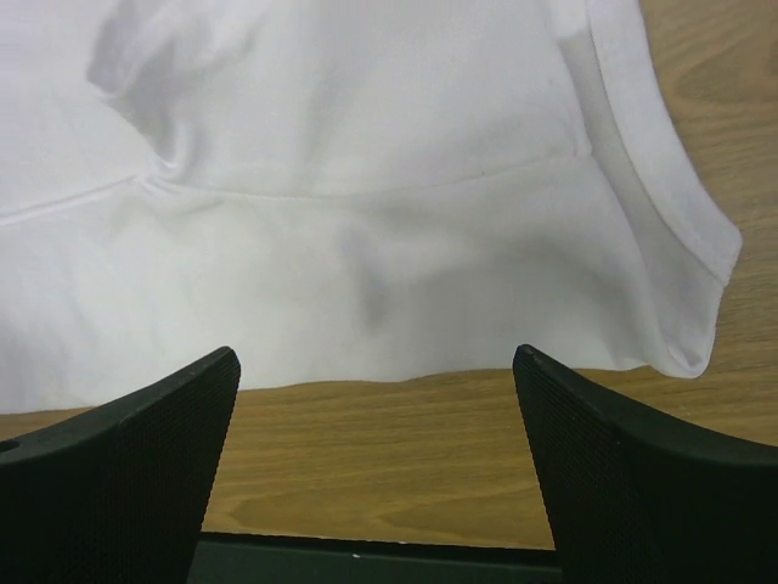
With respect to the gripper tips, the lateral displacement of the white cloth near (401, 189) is 10 millimeters to the right.
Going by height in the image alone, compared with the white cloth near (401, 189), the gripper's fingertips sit lower.
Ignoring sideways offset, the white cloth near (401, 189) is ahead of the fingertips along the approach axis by 71 millimeters.
